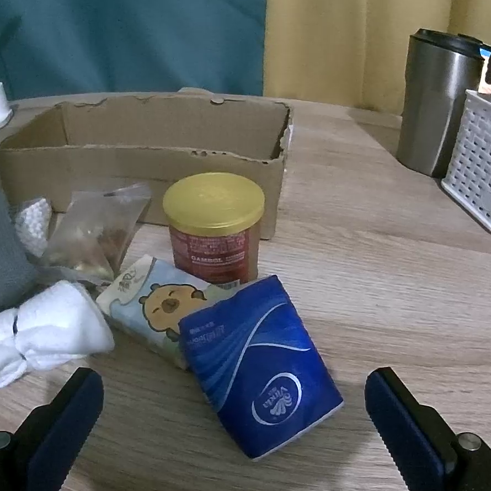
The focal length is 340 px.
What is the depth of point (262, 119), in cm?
29.7
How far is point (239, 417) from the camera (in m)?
0.140
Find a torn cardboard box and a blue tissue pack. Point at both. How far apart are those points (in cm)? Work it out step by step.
Torn cardboard box: pixel (245, 137), depth ≈ 31.3 cm
Blue tissue pack: pixel (255, 361), depth ≈ 14.9 cm
Difference in the image plane ≈ 17.2 cm
Depth difference = 31.3 − 14.9 = 16.4 cm
Total distance = √(difference in the image plane² + depth difference²) = √(17.2² + 16.4²) = 23.8 cm
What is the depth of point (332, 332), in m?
0.197
